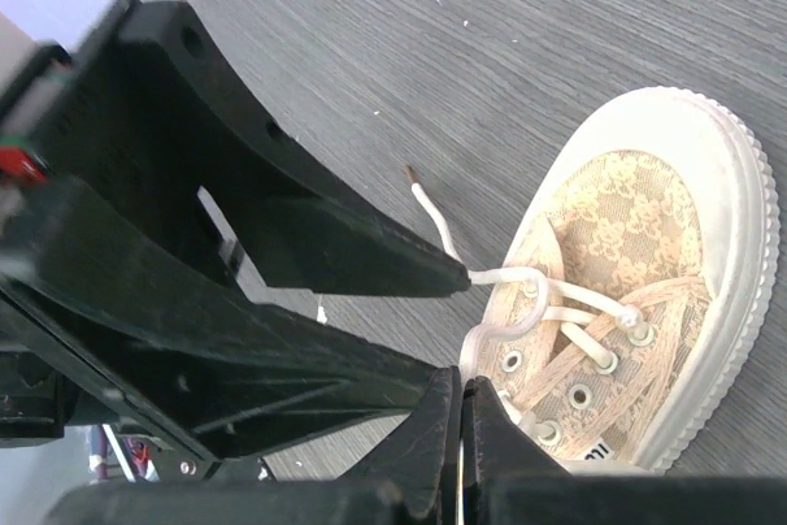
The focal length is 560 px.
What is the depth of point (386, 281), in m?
0.200
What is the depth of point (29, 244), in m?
0.100
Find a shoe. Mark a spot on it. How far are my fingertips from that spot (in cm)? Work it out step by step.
Where the fingertips would meet: at (463, 387), depth: about 14.9 cm
Shoe: at (609, 343), depth: about 19.9 cm
Forward = object depth - fingertip depth = 19.9 - 14.9 = 5.0 cm
Right of the fingertips: about 5.1 cm
Down from the fingertips: about -0.9 cm
Straight-line distance = sqrt(forward^2 + right^2 + down^2) = sqrt(5.0^2 + 5.1^2 + (-0.9)^2) = 7.2 cm
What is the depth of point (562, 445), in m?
0.201
